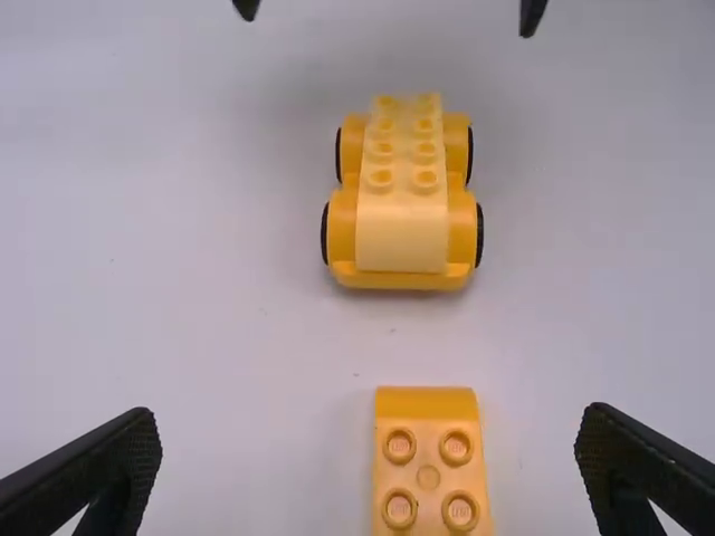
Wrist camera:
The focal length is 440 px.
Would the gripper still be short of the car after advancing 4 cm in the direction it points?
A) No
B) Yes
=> B)
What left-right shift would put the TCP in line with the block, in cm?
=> Right: 1.7 cm.
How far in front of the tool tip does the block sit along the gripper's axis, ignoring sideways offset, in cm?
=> 1.5 cm.
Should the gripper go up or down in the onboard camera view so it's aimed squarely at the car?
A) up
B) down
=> A)
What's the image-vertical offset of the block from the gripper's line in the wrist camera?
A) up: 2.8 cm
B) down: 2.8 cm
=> B)
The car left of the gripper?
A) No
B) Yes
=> A)
